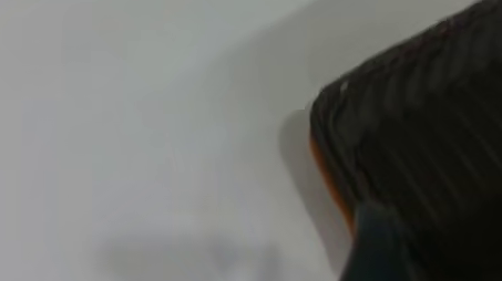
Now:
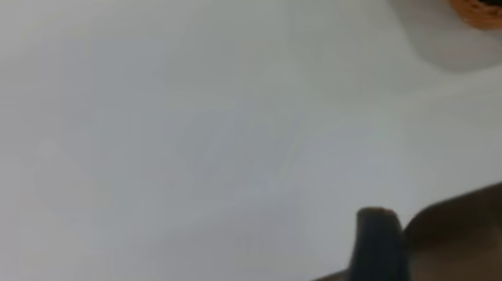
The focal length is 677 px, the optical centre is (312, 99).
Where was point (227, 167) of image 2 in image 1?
out of view
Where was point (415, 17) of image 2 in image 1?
hidden
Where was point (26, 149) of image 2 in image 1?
out of view
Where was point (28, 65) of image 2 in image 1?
out of view
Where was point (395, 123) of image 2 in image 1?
out of view
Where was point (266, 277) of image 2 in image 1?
out of view
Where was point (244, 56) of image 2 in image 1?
out of view
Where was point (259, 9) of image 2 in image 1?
out of view
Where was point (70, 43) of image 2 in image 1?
out of view
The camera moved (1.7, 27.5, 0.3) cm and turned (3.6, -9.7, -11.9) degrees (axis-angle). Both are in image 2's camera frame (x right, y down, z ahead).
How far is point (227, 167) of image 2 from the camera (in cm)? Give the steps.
Same point in image 1: out of view, so can't triangulate
Depth: about 52.1 cm
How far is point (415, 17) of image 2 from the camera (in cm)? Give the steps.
Same point in image 1: hidden, so can't triangulate
Depth: about 55.8 cm
